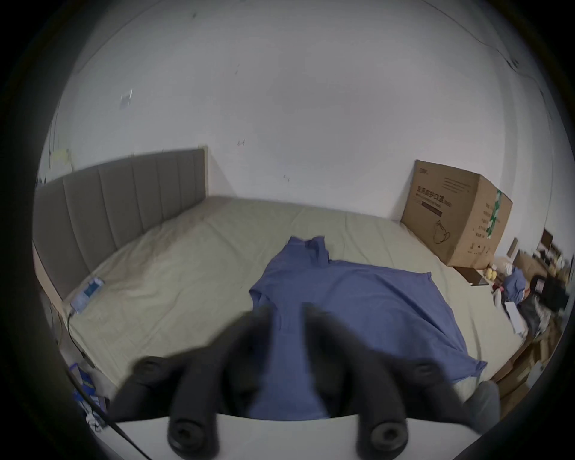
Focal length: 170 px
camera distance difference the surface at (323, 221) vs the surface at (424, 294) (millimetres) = 489
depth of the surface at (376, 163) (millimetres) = 1011
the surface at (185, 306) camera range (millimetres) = 335
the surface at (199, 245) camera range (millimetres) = 573
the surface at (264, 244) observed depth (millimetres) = 631
